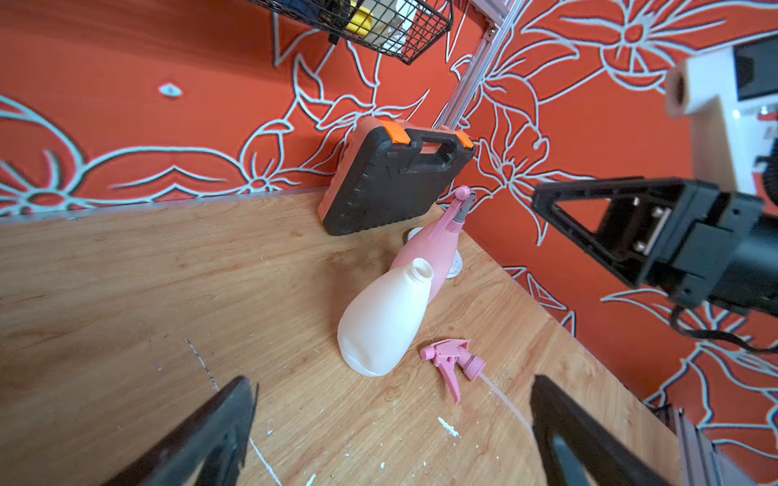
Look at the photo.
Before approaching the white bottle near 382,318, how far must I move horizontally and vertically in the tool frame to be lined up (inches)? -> 0.4 to the left; 4.1 down
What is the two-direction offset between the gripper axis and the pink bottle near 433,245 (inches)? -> 2.1 to the right; 3.3 down
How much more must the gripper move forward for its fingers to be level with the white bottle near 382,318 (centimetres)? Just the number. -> 14.6
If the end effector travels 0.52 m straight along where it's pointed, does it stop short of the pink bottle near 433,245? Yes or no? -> No
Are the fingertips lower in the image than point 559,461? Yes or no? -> No
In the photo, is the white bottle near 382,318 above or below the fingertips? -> Above
